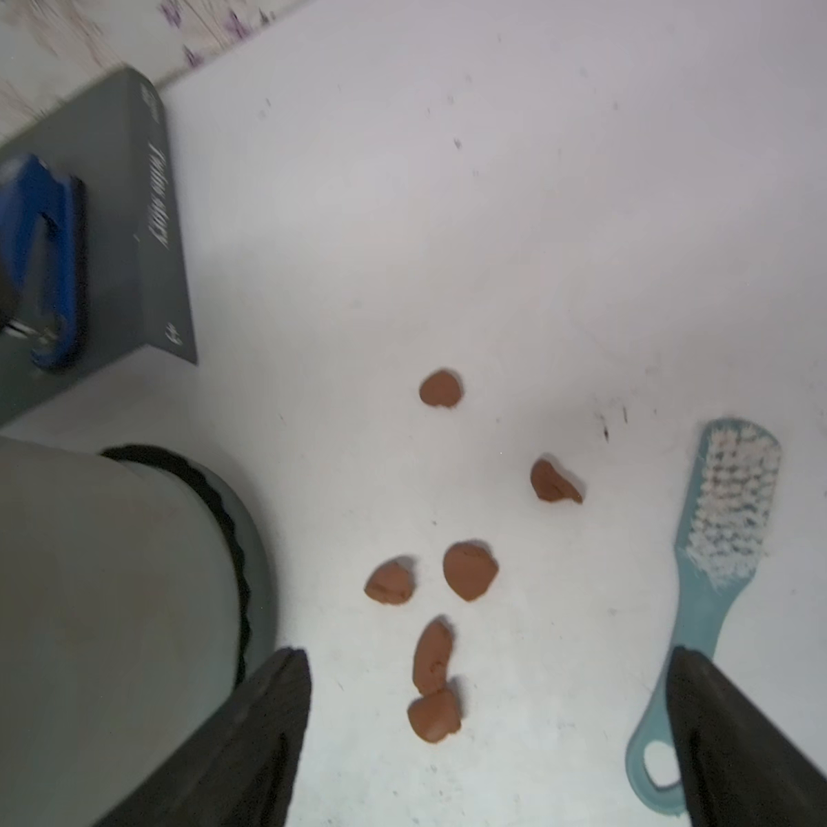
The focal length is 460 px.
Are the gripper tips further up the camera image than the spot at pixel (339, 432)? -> no
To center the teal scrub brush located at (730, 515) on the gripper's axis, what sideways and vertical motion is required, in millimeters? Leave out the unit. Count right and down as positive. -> 116, 47
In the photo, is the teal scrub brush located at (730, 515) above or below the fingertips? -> above
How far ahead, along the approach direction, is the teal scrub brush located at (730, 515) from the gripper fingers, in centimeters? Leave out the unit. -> 10.9
